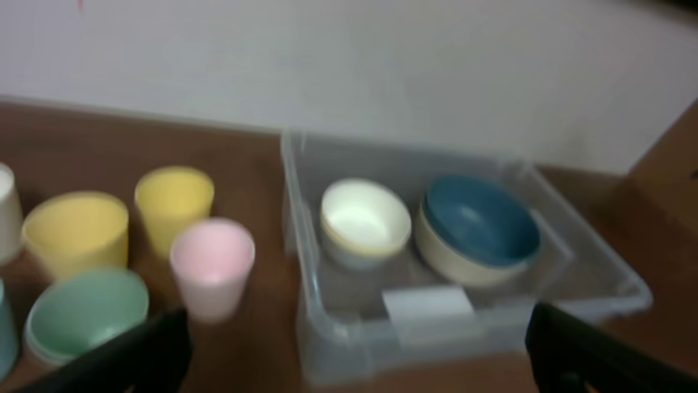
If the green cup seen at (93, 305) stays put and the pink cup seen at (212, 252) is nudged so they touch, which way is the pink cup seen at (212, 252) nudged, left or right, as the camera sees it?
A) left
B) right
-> A
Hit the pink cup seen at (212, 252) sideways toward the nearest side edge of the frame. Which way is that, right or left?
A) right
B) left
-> B
